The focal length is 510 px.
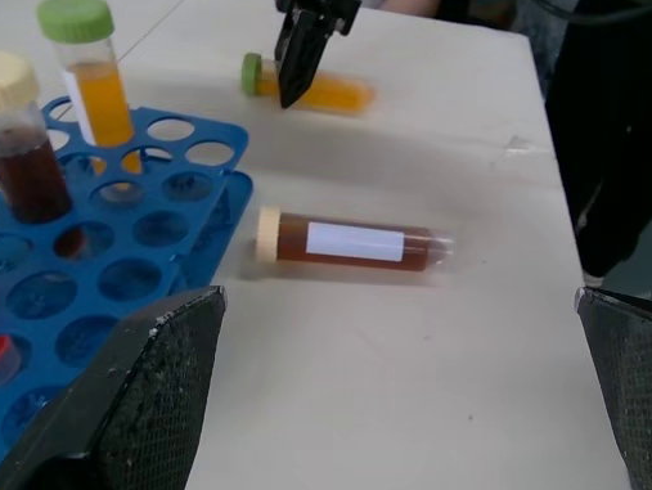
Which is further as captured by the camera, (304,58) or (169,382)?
(304,58)

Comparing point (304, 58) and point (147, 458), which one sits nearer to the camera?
point (147, 458)

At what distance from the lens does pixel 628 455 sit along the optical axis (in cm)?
8.1

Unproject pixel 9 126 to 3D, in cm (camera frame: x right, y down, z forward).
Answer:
(-13.2, -5.0, 22.4)

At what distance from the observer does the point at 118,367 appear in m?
0.066

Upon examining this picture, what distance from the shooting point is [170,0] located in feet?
1.908

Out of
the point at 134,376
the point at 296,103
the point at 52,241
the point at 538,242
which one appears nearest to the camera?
the point at 134,376

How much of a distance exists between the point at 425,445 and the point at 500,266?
13.9cm

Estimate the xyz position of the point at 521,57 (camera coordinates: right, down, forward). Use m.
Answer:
(0.226, -0.218, 0.590)

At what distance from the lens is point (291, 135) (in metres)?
0.410

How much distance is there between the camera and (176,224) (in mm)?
274

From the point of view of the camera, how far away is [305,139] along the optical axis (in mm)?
409

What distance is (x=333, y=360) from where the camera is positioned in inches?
10.49

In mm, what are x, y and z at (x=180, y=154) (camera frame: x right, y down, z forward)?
(-85, -53, 308)

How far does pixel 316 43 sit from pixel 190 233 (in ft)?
0.674

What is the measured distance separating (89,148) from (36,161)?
0.068 meters

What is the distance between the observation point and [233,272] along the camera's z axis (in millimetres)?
305

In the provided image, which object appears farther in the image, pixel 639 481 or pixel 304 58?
pixel 304 58

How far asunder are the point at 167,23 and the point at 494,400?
483 millimetres

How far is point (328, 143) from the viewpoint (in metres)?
0.408

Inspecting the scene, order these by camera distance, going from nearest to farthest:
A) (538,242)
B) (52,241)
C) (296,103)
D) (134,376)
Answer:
(134,376) < (52,241) < (538,242) < (296,103)

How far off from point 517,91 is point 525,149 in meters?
0.112

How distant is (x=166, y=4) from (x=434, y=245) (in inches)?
17.47
